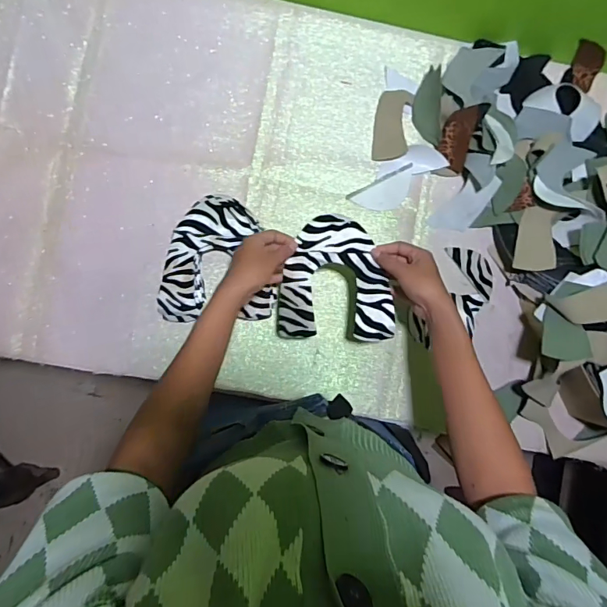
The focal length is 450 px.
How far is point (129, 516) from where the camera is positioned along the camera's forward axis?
31.9 centimetres

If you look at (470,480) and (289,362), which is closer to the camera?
(470,480)

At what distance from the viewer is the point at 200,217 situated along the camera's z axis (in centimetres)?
63.5

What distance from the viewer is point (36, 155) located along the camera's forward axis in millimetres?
663

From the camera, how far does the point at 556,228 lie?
25.93 inches

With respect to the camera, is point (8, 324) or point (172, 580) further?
point (8, 324)

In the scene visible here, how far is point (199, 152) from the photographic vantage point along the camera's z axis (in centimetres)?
68.1

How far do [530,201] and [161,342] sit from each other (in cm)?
58.6

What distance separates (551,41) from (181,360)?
717 millimetres

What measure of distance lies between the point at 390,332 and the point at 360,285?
0.074 m

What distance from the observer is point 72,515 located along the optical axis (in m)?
0.314

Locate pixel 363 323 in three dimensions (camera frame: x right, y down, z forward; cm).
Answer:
(8.0, 2.6, 59.6)

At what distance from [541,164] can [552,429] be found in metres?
0.410

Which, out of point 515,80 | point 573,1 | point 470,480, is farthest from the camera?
point 515,80

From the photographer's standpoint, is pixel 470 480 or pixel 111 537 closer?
pixel 111 537

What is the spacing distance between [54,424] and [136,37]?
133.6 centimetres

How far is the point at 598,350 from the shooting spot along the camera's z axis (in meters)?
0.616

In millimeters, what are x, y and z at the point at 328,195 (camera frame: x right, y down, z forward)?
(39, -165, 689)

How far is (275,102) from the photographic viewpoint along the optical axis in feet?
2.277

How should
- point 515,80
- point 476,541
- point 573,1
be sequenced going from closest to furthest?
1. point 476,541
2. point 573,1
3. point 515,80

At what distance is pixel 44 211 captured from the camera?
667 millimetres

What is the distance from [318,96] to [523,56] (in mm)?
324

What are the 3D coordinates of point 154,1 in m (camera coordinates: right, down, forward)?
(-0.227, -0.459, 0.687)
